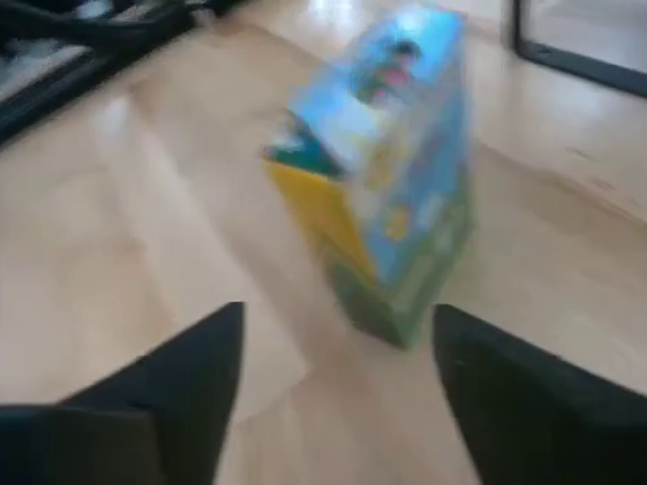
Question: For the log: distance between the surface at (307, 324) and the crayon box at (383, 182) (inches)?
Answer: 3.8

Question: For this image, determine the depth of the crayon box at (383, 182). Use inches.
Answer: 4.8

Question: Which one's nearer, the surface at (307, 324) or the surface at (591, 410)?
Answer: surface at (591, 410)

